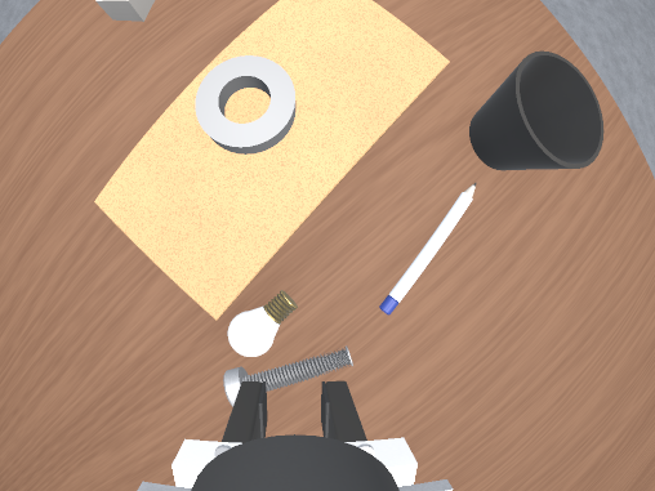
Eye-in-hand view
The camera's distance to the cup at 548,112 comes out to 21.9 centimeters.
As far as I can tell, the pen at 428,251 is 24.7 centimeters from the camera.
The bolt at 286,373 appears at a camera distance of 23.3 centimeters.
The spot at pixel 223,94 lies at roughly 20.1 centimeters from the camera.
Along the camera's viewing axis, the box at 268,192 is 21.7 centimeters out.
